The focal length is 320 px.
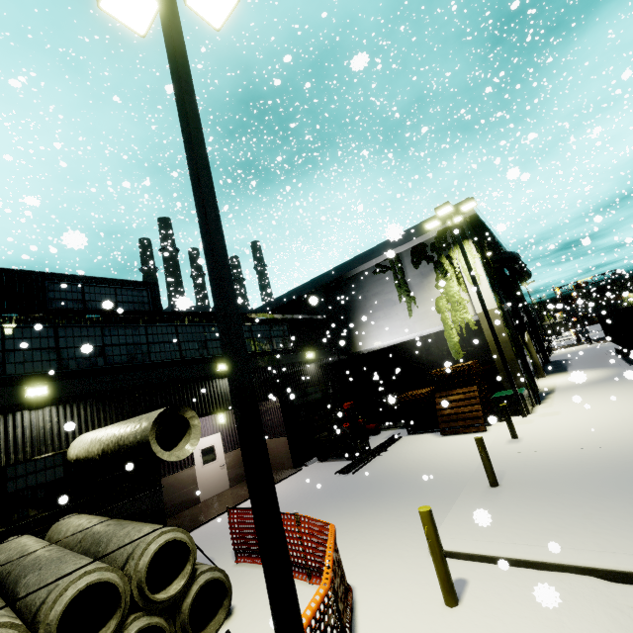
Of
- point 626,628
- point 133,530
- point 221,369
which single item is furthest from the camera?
point 221,369

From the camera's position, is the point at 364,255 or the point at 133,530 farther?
the point at 364,255

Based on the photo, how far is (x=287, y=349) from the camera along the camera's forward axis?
56.7 feet

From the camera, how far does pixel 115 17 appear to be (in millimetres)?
4957

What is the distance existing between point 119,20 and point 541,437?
1467 cm

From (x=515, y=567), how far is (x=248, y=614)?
4.61 m

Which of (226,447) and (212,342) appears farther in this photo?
(226,447)

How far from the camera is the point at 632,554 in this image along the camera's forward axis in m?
4.52

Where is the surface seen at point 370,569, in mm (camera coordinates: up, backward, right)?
(-4806, -6020, 1025)

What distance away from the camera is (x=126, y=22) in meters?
5.05

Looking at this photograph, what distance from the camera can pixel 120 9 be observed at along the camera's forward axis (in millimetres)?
4883

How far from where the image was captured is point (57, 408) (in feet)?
30.2

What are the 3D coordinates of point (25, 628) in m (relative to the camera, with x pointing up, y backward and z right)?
(-3.85, -3.91, -3.60)

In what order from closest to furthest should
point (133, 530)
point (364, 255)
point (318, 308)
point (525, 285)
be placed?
point (133, 530) → point (364, 255) → point (318, 308) → point (525, 285)

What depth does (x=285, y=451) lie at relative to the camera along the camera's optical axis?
15.4 metres

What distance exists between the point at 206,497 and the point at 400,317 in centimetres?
1377

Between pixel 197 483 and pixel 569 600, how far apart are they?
42.3 ft

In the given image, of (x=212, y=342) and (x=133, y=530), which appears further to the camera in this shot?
(x=212, y=342)

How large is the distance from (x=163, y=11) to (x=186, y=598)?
8.63 meters

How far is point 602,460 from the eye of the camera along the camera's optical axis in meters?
7.70

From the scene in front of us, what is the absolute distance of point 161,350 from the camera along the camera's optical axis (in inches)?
481

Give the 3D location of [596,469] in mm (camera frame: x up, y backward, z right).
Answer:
(-3540, -7332, 6496)

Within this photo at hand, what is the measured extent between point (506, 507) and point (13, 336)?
13.4 m
